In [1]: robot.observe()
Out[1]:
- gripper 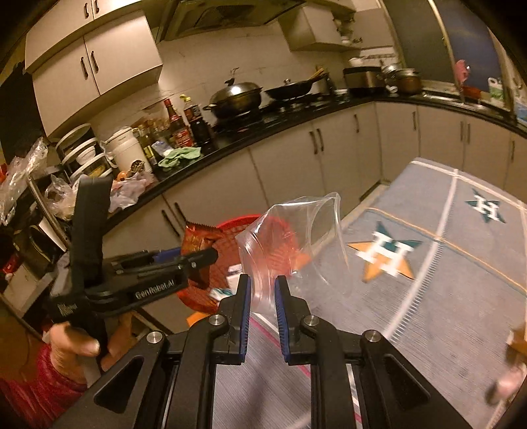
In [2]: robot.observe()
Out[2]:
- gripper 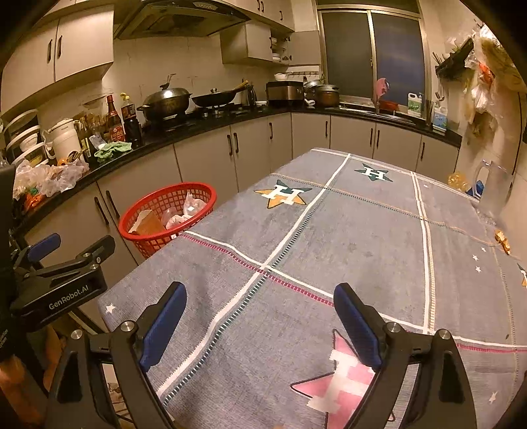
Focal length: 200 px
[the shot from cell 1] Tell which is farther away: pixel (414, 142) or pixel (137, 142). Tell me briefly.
Farther: pixel (414, 142)

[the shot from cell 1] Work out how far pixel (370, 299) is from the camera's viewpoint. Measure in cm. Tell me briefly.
18.9 cm or so.

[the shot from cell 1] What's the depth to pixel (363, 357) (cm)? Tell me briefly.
I'd estimate 5.7 cm.

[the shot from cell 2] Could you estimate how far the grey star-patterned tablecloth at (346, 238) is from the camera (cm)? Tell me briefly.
The grey star-patterned tablecloth at (346, 238) sits about 26.7 cm away.

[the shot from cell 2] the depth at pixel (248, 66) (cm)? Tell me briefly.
Around 156.7 cm.

